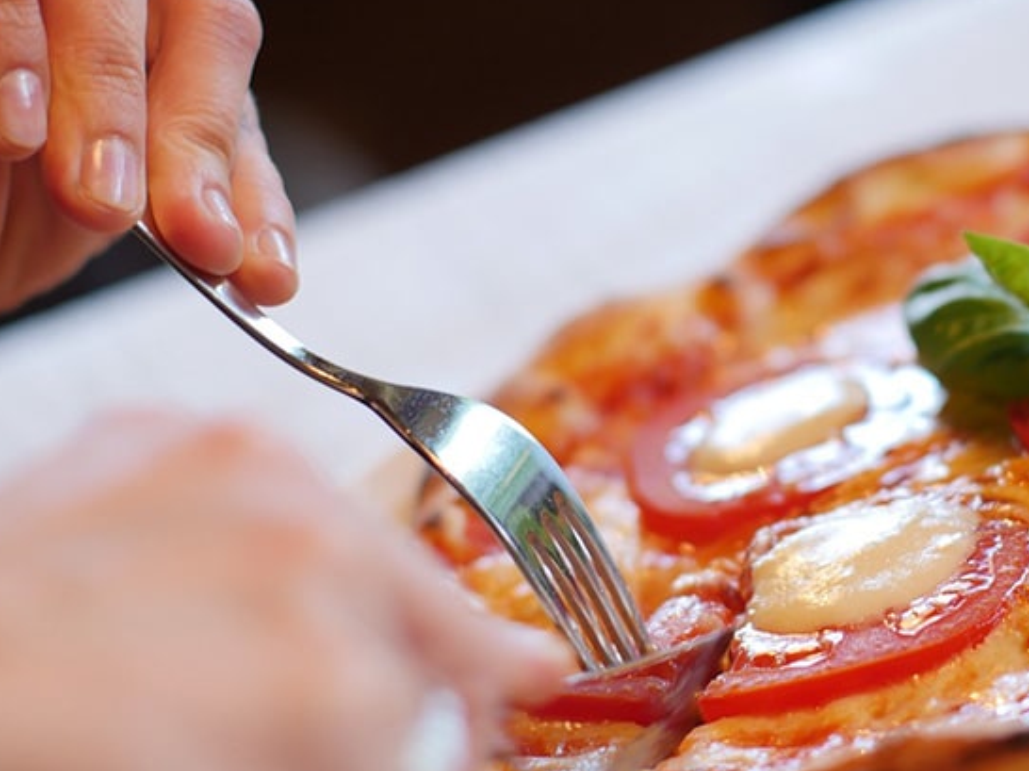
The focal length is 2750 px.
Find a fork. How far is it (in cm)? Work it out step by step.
Pixel: (479, 477)
Edges: (144, 221), (649, 643)
Size in pixels = √((649 - 144)² + (643 - 221)²) = 658 px
Physical size ≈ 10.3 cm
Distance = focal length · physical size / size in pixels = 2750 · 10.3 / 658 = 43.0 cm
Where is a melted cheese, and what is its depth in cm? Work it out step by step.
Pixel: (860, 564)
Edges: (749, 604), (977, 523)
Size in pixels = √((977 - 749)² + (604 - 523)²) = 242 px
Physical size ≈ 3.9 cm
Distance = focal length · physical size / size in pixels = 2750 · 3.9 / 242 = 44.3 cm
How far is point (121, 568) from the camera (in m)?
0.32
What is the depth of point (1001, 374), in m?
0.47
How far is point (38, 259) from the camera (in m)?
0.56
